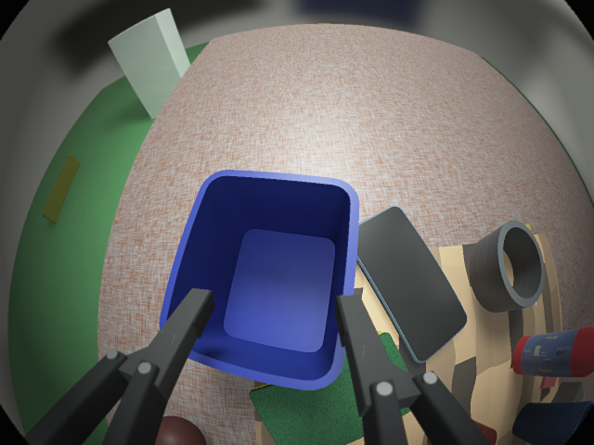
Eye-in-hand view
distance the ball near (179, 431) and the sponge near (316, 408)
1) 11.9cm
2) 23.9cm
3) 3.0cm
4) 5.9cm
1
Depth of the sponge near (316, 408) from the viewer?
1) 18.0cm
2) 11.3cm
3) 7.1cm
2
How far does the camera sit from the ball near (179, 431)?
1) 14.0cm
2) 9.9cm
2
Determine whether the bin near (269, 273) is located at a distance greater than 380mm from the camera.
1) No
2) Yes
1
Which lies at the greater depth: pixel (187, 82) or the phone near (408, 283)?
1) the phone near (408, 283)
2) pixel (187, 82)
2
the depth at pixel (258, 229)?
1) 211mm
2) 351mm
1
